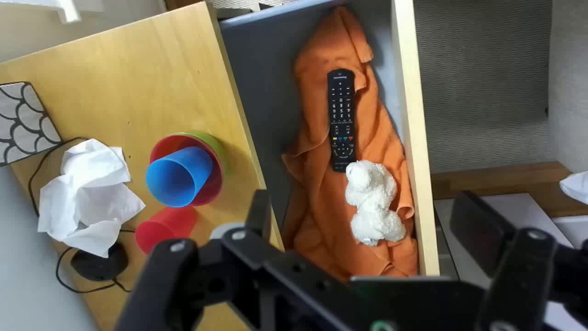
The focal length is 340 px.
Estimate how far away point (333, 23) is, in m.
0.630
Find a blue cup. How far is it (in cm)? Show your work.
Location: (182, 163)
Edges: (151, 191), (212, 165)
Span in the image = sqrt((212 - 151)^2 + (191 - 165)^2) = 66 px
True span: about 9.4 cm
Depth = focal length * true span / span in the image = 340 * 9.4 / 66 = 48.4 cm
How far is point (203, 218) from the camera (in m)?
0.605
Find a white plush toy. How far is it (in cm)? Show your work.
Location: (370, 191)
Edges: (364, 160), (380, 239)
Span in the image = sqrt((380 - 364)^2 + (239 - 160)^2) = 81 px
True span: about 15.8 cm
Depth = focal length * true span / span in the image = 340 * 15.8 / 81 = 66.3 cm
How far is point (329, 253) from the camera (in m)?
0.842
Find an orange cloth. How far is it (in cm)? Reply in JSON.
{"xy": [336, 49], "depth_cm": 63.2}
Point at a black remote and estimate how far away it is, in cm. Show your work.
Location: (340, 77)
Edges: (340, 69), (342, 172)
Span in the image = sqrt((342 - 340)^2 + (172 - 69)^2) = 103 px
True span: about 20.9 cm
Depth = focal length * true span / span in the image = 340 * 20.9 / 103 = 69.0 cm
